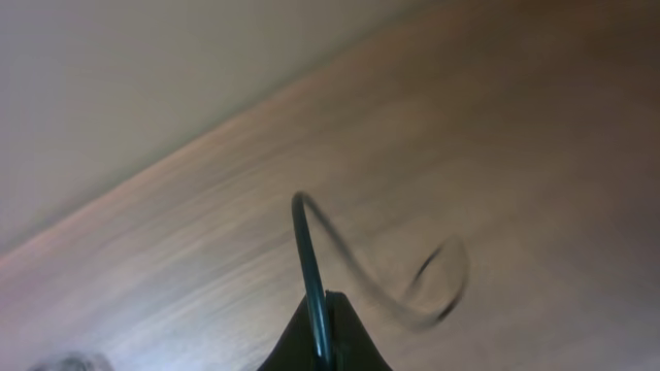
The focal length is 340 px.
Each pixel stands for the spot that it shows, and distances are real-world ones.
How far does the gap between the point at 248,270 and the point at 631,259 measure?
0.41 meters

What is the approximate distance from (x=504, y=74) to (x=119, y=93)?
1.672ft

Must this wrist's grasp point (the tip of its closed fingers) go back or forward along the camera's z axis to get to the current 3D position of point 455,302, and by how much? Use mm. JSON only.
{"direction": "forward", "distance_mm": 251}

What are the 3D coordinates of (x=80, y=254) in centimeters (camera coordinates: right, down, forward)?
(-37.1, 10.5, 50.0)

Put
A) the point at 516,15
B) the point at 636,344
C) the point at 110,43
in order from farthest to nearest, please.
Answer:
1. the point at 516,15
2. the point at 110,43
3. the point at 636,344

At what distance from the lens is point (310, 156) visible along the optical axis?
466 millimetres

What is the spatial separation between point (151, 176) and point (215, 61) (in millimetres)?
211

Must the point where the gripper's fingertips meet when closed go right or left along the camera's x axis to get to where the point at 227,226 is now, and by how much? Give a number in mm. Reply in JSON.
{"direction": "left", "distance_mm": 135}

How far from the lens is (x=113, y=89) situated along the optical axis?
1.402ft

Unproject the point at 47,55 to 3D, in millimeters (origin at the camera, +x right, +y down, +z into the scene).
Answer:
(-307, -143, 365)

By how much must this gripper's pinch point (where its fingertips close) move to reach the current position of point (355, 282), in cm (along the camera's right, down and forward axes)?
(3.2, 7.7, 28.5)

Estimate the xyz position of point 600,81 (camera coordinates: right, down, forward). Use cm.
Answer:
(33.3, -12.5, 40.3)

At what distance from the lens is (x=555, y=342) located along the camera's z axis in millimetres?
311

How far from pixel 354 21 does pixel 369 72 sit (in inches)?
3.38

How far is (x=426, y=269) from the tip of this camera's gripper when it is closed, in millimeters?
299

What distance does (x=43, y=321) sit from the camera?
1.533 feet

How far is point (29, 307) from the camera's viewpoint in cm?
48.4

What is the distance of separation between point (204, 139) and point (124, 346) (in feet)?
1.00

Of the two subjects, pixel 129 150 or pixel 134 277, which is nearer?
pixel 134 277

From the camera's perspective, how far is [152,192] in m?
0.51

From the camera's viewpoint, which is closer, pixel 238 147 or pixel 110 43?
pixel 110 43

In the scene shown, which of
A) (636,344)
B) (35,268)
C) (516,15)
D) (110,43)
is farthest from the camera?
(35,268)

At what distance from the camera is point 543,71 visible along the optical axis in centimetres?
42.8

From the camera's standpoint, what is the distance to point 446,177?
0.40 meters

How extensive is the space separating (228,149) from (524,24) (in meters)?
0.46

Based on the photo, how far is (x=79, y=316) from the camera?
45.6 centimetres

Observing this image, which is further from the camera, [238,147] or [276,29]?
[238,147]
